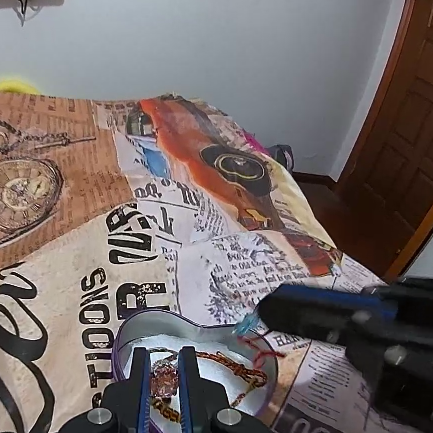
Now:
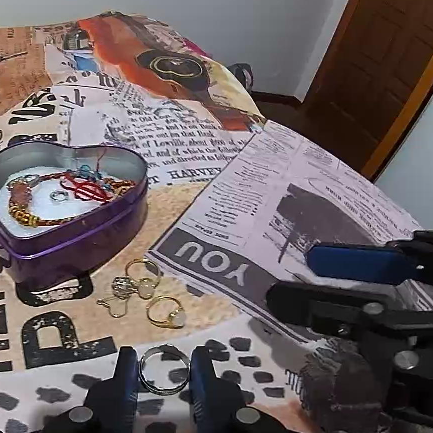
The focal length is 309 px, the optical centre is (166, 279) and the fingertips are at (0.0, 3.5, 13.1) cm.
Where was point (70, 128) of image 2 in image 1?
[177, 277]
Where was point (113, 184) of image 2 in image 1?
[244, 371]
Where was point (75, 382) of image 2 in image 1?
out of view
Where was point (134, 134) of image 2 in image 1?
[238, 288]
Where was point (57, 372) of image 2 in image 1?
out of view
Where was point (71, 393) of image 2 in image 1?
out of view
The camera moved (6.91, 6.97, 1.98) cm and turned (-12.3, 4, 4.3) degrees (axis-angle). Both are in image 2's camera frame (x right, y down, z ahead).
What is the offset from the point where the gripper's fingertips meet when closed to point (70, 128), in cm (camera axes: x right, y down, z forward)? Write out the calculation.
Match in image 1: (177, 277)
Lens distortion: too large to triangulate
Depth ≈ 22.5 cm
Right of the camera ≈ -7.9 cm
Down from the camera ≈ -12.5 cm
Offset = (right, down, depth) − fingertips = (-7.9, -12.5, 22.5) − (0.0, 3.5, 13.1) = (-7.9, -16.0, 9.4) cm
Would the fingertips close on that exact spot? no
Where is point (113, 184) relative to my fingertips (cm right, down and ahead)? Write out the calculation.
Match in image 1: (244, 371)
Lens distortion: too large to triangulate
Depth ≈ 17.2 cm
Right of the camera ≈ -3.1 cm
Down from the camera ≈ -5.5 cm
Offset = (right, down, depth) − fingertips = (-3.1, -5.5, 17.2) − (0.0, 3.5, 13.1) = (-3.1, -9.0, 4.1) cm
Would the fingertips close on that exact spot? no
